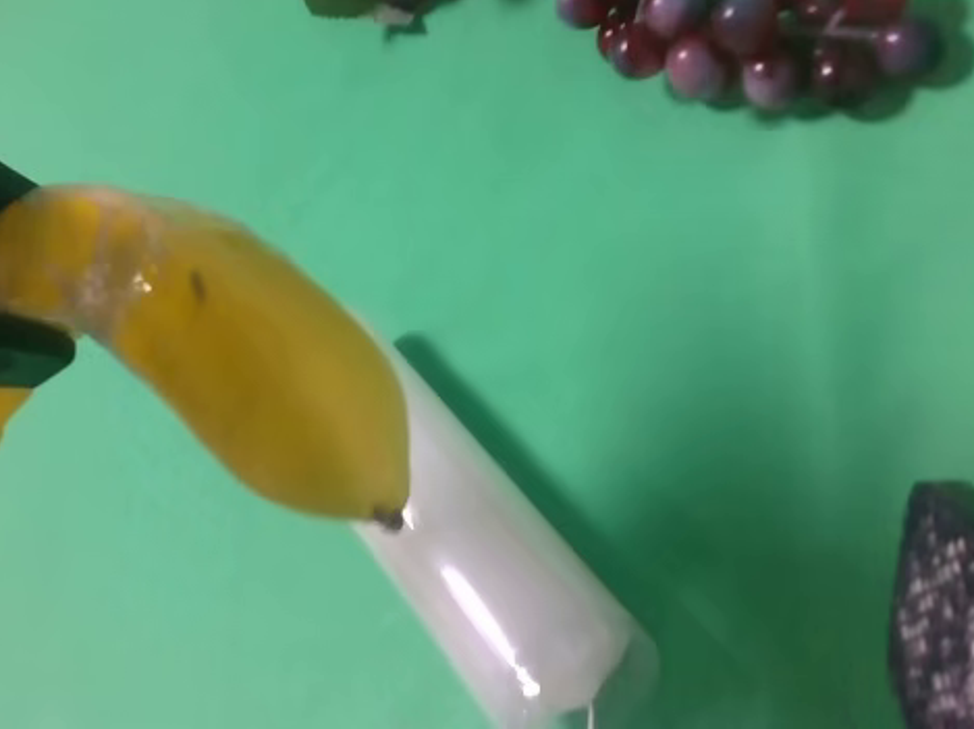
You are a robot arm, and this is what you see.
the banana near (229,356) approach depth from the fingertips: 88 mm
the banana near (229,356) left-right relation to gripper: left
